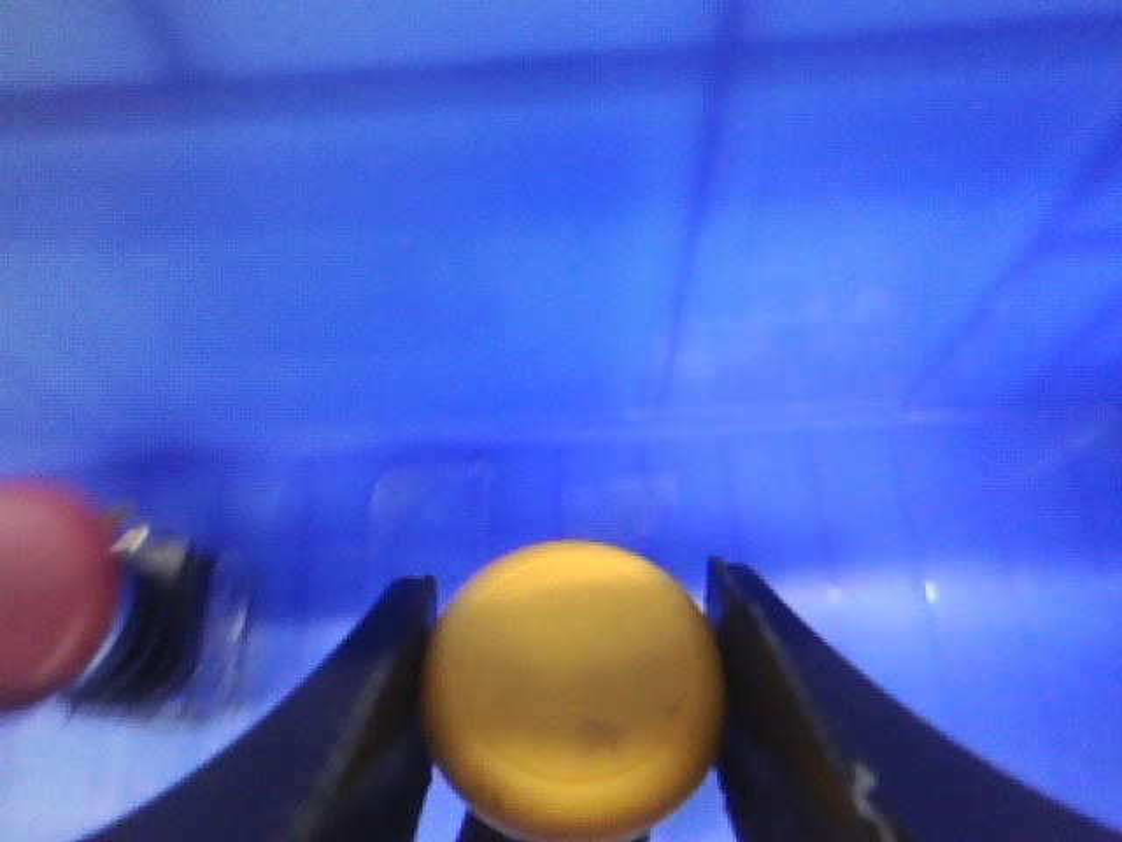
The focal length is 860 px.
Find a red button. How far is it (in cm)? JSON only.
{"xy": [60, 577], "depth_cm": 14.3}
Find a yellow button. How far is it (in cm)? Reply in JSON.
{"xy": [574, 688], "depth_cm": 10.8}
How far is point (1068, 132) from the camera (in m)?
0.141
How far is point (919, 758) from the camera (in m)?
0.071
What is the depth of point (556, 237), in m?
0.156
